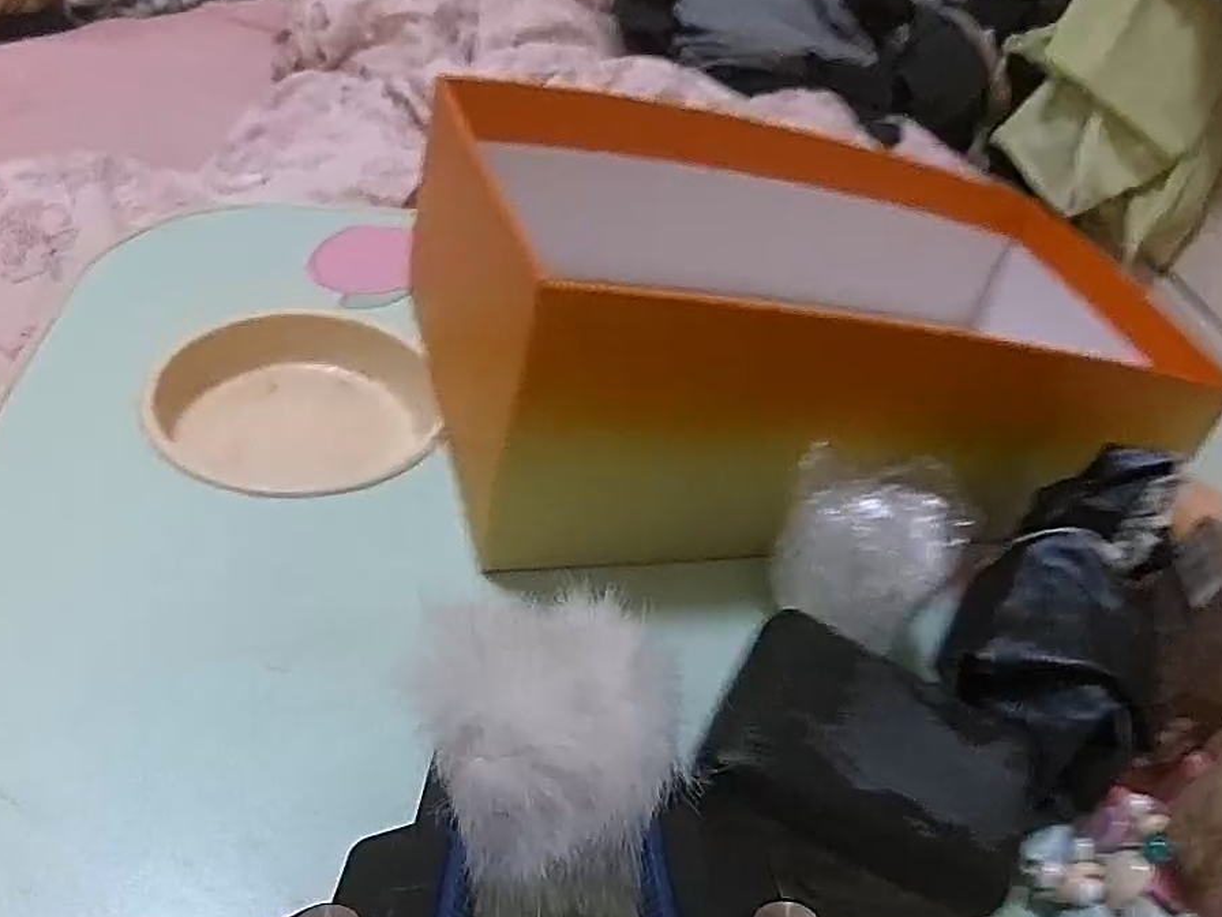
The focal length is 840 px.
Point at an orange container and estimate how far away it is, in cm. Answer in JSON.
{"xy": [656, 299], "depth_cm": 13.0}
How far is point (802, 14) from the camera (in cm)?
98.7
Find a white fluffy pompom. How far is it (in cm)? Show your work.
Position in the image: (542, 706)
Opposite edges: (439, 773), (676, 737)
Size in pixels = √((676 − 439)² + (773 − 737)²) = 240 px
Physical size ≈ 2.9 cm
Depth = focal length × physical size ÷ size in pixels = 840 × 2.9 ÷ 240 = 10.2 cm
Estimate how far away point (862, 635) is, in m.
0.159
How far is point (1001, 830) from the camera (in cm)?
11.6
